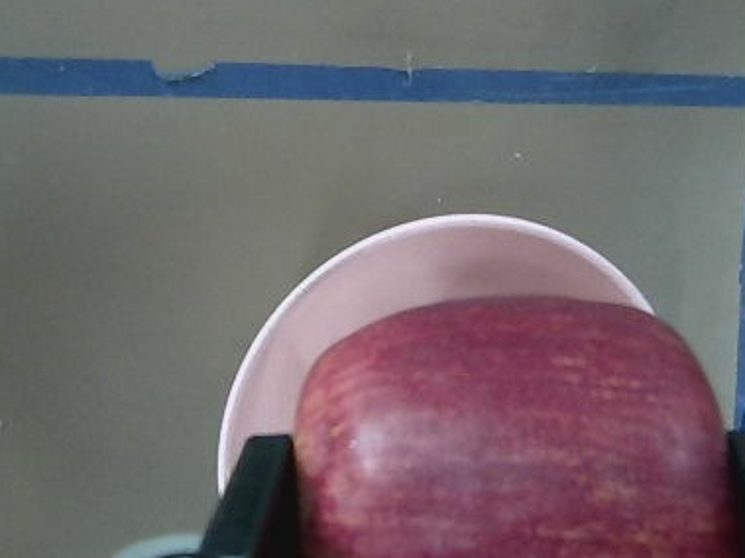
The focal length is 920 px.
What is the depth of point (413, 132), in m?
0.271
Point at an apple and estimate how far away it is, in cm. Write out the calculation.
Pixel: (510, 498)
Edge pixels: (302, 518), (733, 513)
Apparent size = sqrt((733 - 302)^2 + (518 - 513)^2) = 431 px
Physical size: about 6.6 cm
Distance from the camera = focal length * physical size / apparent size = 920 * 6.6 / 431 = 14.1 cm
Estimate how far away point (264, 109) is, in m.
0.261
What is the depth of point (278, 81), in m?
0.261
